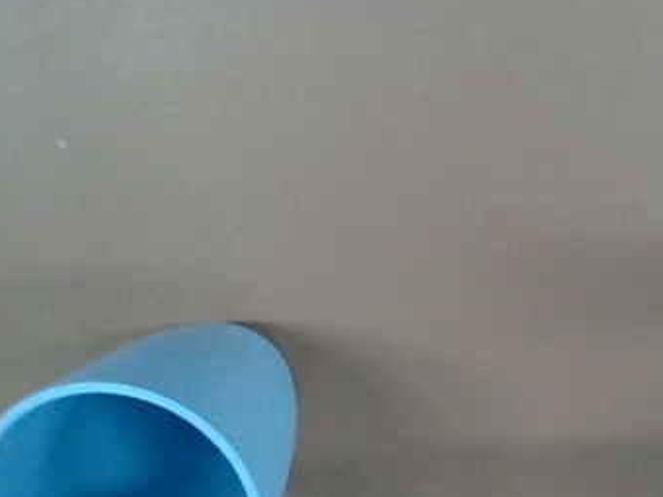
What's the camera's distance to the surface at (141, 121) in millimeters? Answer in a sentence.
=> From where the picture was taken, the surface at (141, 121) is about 287 mm away.
Camera distance of the surface at (468, 377) in millimeters? Answer in a sentence.
=> From the lens, the surface at (468, 377) is about 285 mm away.
Camera-to-surface at (662, 244) range in millimeters? Answer in a sentence.
=> The estimated depth of the surface at (662, 244) from the camera is 265 mm.
How far does the camera sit from the surface at (164, 22) in millimeters? Answer in a sentence.
=> From where the picture was taken, the surface at (164, 22) is about 280 mm away.
Compute the norm of the vector from the surface at (662, 244) to the surface at (519, 283). In millimeters, please. Answer in a sentence.
=> A straight line from the surface at (662, 244) to the surface at (519, 283) would be 54 mm long.
